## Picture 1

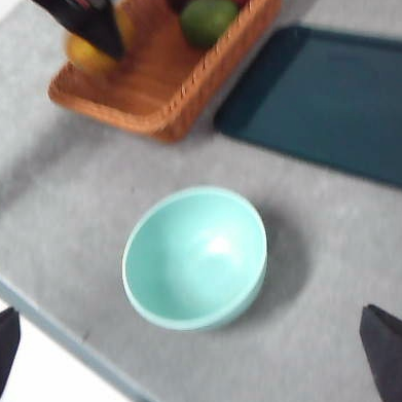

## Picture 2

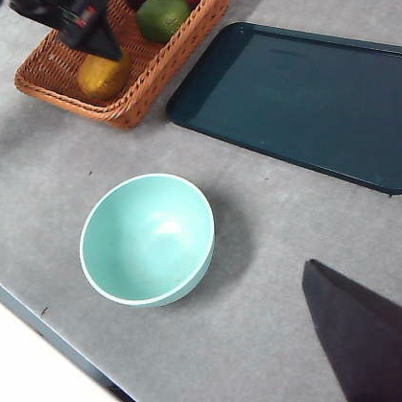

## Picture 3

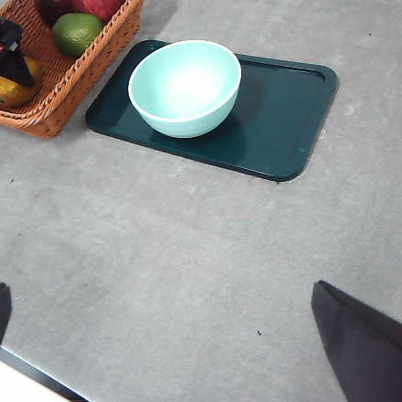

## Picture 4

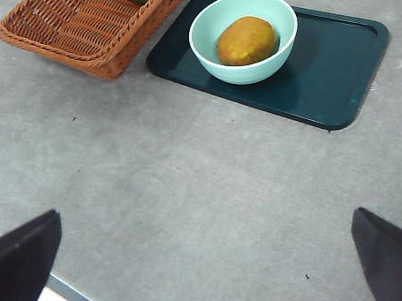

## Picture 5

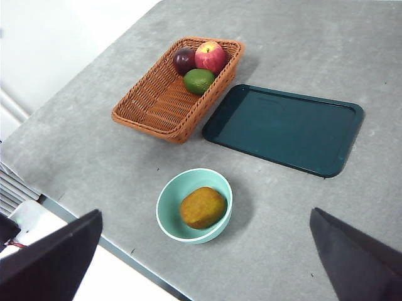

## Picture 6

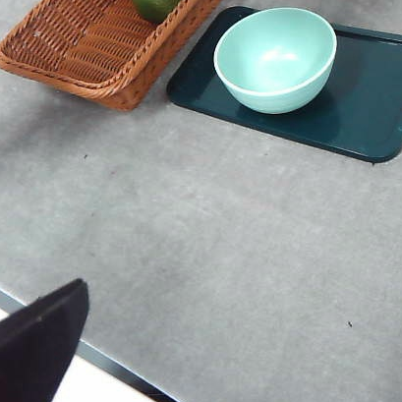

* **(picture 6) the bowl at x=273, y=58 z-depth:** 48 centimetres
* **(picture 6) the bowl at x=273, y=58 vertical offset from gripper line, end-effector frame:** 3 centimetres up
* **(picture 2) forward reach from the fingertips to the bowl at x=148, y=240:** 26 centimetres
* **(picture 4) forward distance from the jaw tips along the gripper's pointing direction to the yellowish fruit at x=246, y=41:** 34 centimetres
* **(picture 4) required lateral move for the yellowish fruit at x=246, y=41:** right
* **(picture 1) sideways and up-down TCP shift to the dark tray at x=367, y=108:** 17 centimetres right; 0 centimetres up
